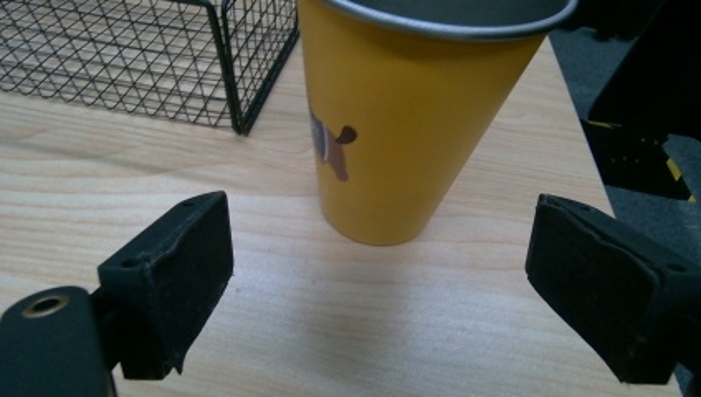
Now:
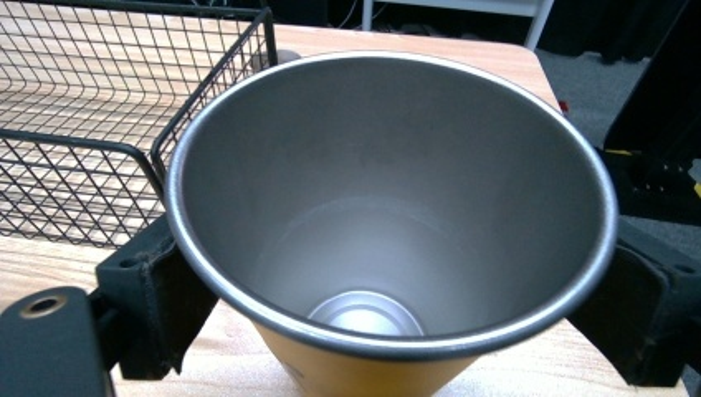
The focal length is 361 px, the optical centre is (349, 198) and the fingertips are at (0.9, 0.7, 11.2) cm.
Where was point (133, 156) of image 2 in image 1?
[207, 8]
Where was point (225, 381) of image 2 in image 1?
[267, 211]
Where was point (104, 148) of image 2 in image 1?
[183, 0]
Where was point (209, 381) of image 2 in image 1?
[253, 210]
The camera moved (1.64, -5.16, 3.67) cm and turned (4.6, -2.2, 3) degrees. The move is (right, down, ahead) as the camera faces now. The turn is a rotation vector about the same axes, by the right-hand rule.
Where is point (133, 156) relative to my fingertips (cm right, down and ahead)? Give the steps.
In image 1: (207, 8)
Lens distortion: small
Without the rotation = (207, 8) rotated by (-4.6, 2.2, -3) degrees = (219, 53)
Parallax in y = 53 - 156 = -103 px
Pixels from centre = 53 - 198 = -145 px
Depth = (focal length × move down - pixels from centre × move ahead) / parallax = (361 × (-5.16) - (-145) × 3.67) / (-103) = (-1862.76 - (-532.15)) / (-103) = -1330.61 / (-103) = 12.9 cm
Right of the camera = (x - centre x) × depth / focal length = (133 - 349) × 12.9 / 361 = -7.7 cm
Down from the camera = (y - centre y) × depth / focal length = (156 - 198) × 12.9 / 361 = -1.5 cm
Offset = (right, down, depth) - fingertips = (-7.7, -1.5, 12.9) - (0.9, 0.7, 11.2) = (-8.6, -2.2, 1.7) cm
If I closed now, would that point be between the fingertips? no
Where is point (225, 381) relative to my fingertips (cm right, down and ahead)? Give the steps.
In image 1: (267, 211)
Lens distortion: small
Without the rotation = (267, 211) rotated by (-4.6, 2.2, -3) degrees = (283, 244)
Parallax in y = 244 - 381 = -137 px
Pixels from centre = 244 - 198 = 46 px
Depth = (focal length × move down - pixels from centre × move ahead) / parallax = (361 × (-5.16) - 46 × 3.67) / (-137) = (-1862.76 - 168.82) / (-137) = -2031.58 / (-137) = 14.8 cm
Right of the camera = (x - centre x) × depth / focal length = (225 - 349) × 14.8 / 361 = -5.1 cm
Down from the camera = (y - centre y) × depth / focal length = (381 - 198) × 14.8 / 361 = 7.5 cm
Offset = (right, down, depth) - fingertips = (-5.1, 7.5, 14.8) - (0.9, 0.7, 11.2) = (-6.0, 6.8, 3.6) cm
If I closed now, would that point be between the fingertips? no
